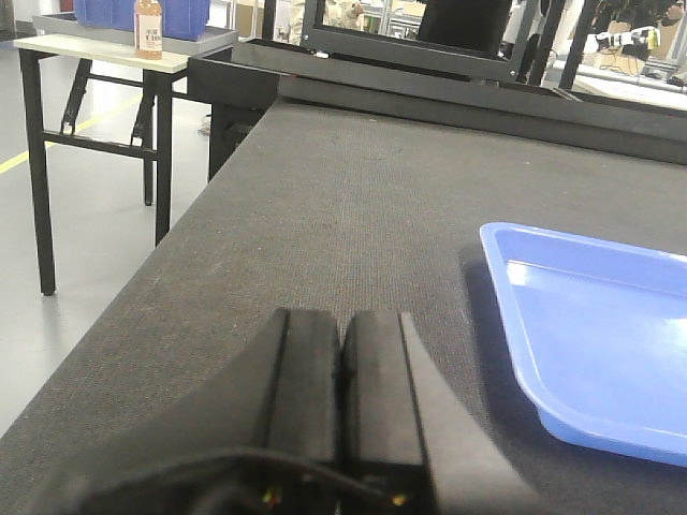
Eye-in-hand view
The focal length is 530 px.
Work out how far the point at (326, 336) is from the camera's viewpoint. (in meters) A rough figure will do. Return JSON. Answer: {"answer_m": 0.10}
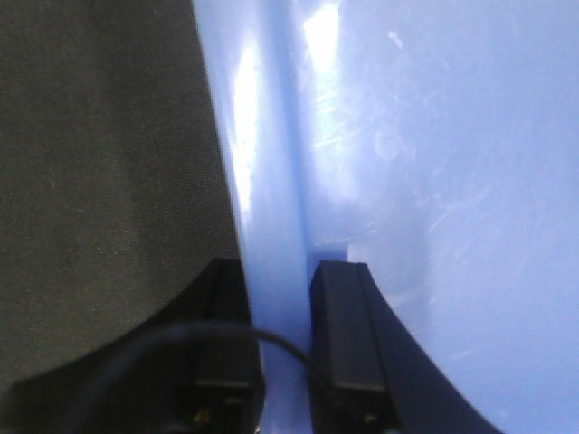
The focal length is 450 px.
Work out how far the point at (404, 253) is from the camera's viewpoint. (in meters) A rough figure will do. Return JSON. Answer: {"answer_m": 0.15}
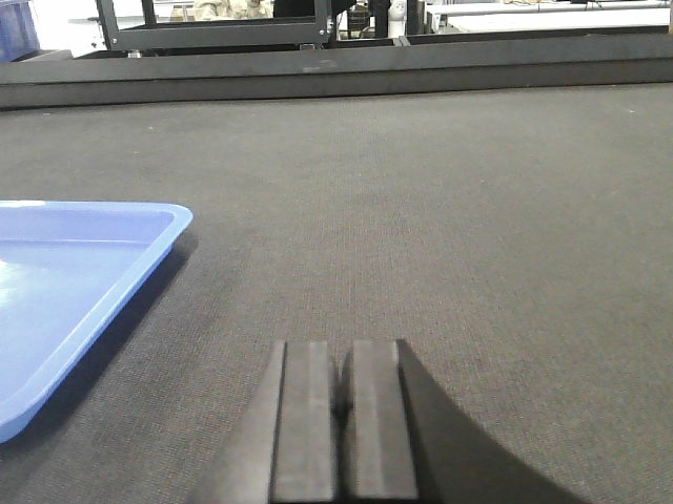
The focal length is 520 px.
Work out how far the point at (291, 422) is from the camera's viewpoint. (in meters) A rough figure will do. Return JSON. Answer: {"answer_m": 0.09}
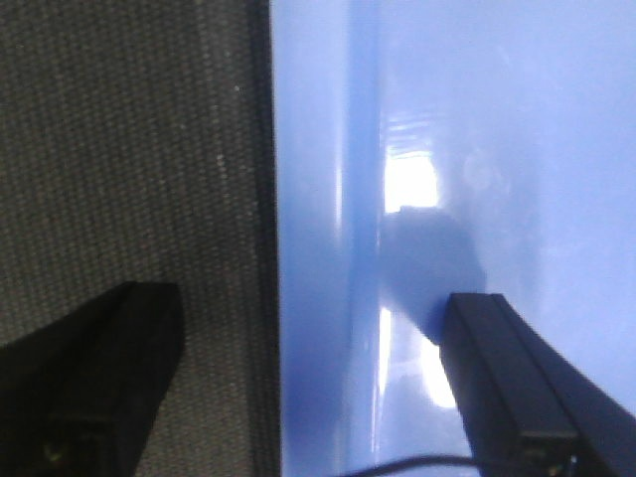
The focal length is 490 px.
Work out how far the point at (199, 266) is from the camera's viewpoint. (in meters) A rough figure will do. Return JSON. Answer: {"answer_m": 0.12}
